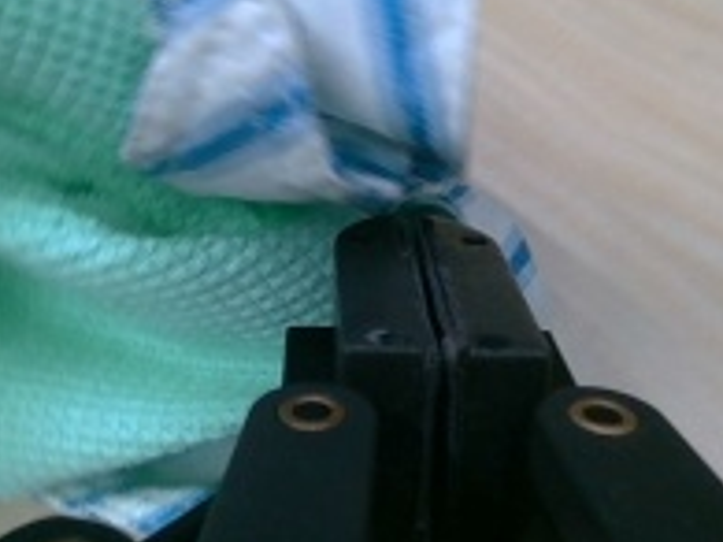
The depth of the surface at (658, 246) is 15.9 cm.
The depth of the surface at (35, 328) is 12.3 cm.
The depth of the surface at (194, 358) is 10.1 cm.
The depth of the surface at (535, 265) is 15.7 cm.
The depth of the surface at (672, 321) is 15.2 cm.
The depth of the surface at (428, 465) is 7.8 cm.
